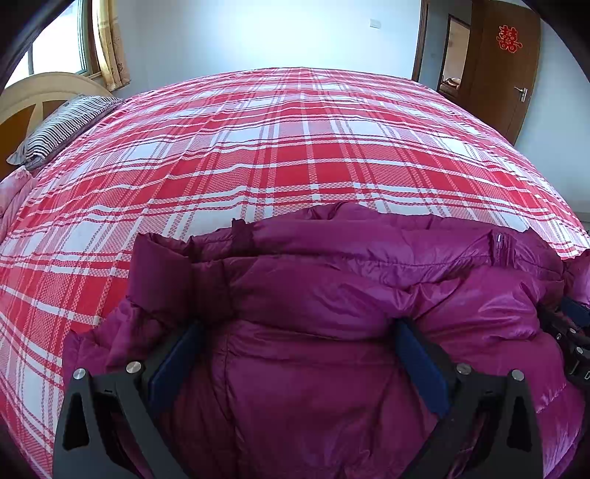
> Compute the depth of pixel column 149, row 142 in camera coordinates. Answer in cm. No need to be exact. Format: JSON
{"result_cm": 27}
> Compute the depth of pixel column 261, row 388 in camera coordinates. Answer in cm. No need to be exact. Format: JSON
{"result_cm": 11}
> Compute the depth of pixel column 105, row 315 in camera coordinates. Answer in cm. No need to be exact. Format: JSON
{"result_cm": 11}
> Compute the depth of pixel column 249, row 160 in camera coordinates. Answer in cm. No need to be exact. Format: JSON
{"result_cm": 22}
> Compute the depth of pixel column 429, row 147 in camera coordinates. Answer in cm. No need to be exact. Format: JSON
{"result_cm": 26}
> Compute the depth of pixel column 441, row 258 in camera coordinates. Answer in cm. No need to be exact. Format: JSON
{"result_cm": 13}
